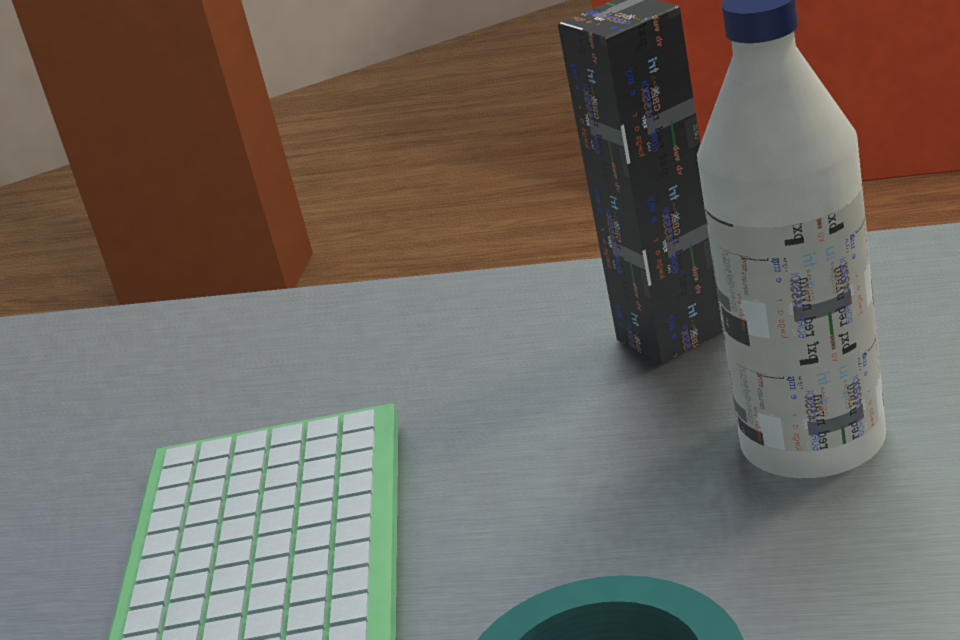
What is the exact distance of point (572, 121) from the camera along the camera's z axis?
3061 mm

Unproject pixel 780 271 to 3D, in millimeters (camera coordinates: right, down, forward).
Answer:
(128, -21, 700)

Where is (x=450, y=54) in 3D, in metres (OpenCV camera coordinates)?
(-0.063, -0.570, 3.516)

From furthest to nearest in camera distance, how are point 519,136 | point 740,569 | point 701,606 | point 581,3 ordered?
point 581,3 → point 519,136 → point 740,569 → point 701,606

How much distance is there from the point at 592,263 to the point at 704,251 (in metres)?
0.134

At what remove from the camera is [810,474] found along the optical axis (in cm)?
75.0

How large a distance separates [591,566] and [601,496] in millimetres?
52

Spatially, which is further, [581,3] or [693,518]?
[581,3]

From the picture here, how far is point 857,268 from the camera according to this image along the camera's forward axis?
27.98 inches

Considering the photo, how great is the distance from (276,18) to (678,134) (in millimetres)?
2731

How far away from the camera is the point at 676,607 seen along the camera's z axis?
61.9cm

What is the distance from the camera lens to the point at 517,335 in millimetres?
920

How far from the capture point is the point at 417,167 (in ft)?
9.911

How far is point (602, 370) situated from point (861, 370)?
173 mm

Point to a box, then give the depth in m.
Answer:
(643,172), 0.813 m

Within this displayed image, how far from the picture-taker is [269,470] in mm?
818

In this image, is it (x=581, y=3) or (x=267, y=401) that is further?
(x=581, y=3)

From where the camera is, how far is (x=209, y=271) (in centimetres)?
265.6
